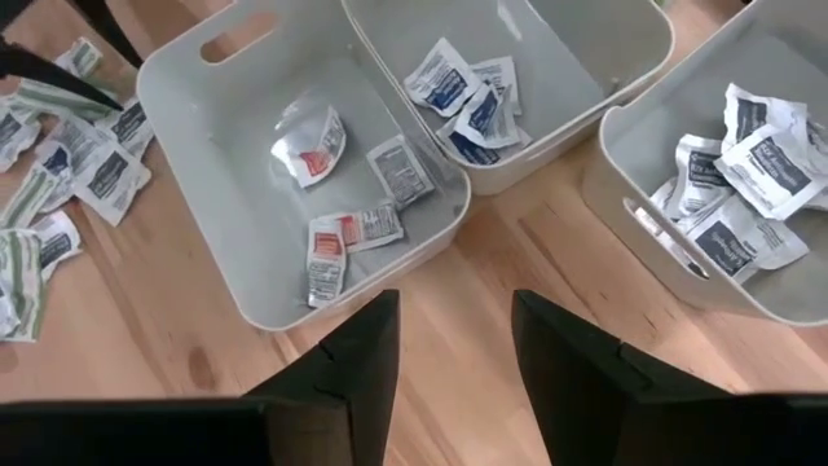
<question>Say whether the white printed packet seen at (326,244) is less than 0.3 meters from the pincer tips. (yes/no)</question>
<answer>yes</answer>
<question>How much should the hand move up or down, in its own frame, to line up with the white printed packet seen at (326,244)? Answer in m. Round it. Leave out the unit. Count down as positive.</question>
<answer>0.06</answer>
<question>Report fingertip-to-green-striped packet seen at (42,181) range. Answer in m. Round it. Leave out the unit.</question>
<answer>0.40</answer>
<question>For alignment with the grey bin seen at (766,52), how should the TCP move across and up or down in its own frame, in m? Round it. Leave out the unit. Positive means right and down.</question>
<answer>0.23, -0.07</answer>
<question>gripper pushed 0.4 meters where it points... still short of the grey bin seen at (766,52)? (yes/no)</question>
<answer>no</answer>
